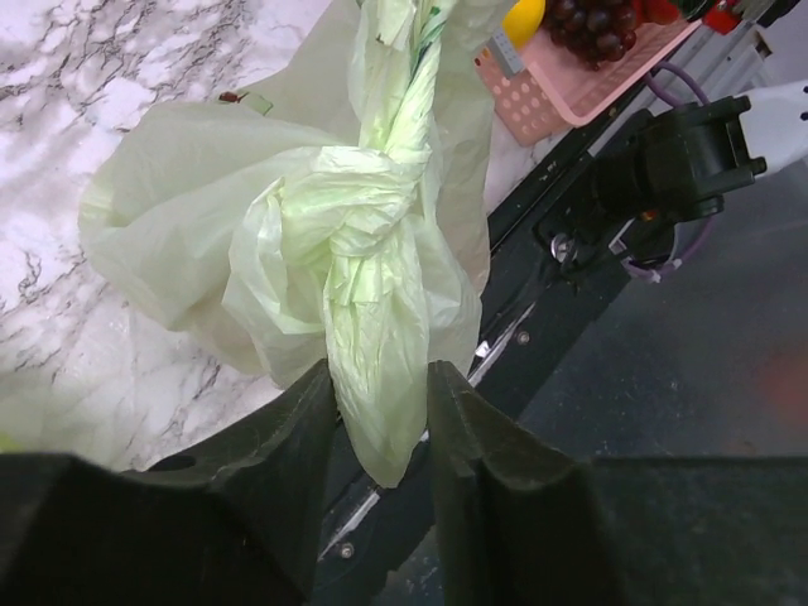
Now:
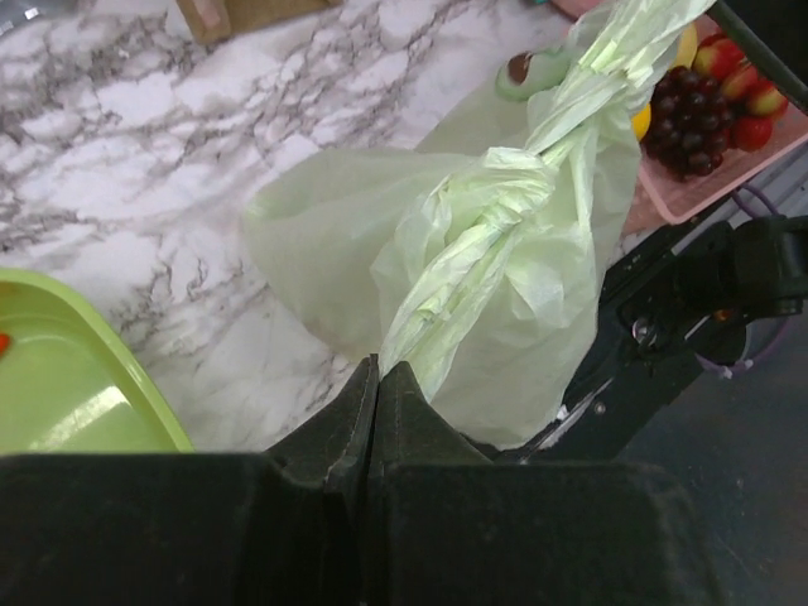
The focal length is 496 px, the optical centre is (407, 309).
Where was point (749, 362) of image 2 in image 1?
[677, 262]
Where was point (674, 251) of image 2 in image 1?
[592, 152]
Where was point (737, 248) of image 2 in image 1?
[647, 149]
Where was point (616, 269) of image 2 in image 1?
[531, 181]
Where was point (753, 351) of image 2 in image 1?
[681, 250]
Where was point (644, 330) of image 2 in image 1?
[564, 246]
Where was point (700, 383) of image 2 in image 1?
[628, 291]
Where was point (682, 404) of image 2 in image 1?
[611, 317]
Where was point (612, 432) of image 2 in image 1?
[539, 359]
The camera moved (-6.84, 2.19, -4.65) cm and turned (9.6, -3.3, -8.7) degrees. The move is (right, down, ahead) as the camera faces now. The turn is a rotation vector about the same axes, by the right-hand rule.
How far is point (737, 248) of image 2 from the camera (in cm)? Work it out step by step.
In image 1: (647, 149)
Lens distortion: small
Without the rotation = (647, 149) rotated by (-9.6, 3.3, 8.7) degrees = (690, 273)
Parallax in x = 690 − 737 = -47 px
Pixels from centre = 690 − 407 = 283 px
Depth = (focal length × move right − pixels from centre × move ahead) ÷ parallax = (496 × (-6.84) − 283 × (-4.65)) ÷ (-47) = (-3392.64 − (-1315.95)) ÷ (-47) = -2076.69 ÷ (-47) = 44.2 cm
